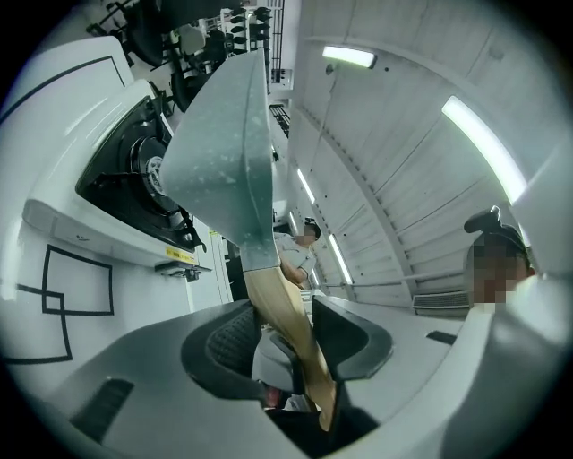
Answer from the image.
the spot at column 312, row 152 vs the spot at column 318, row 204 nearer ... spot at column 312, row 152
d(the spot at column 315, row 169, the spot at column 343, row 214) (cm) ... 159
the spot at column 307, row 175 range from camera (cm) ... 417
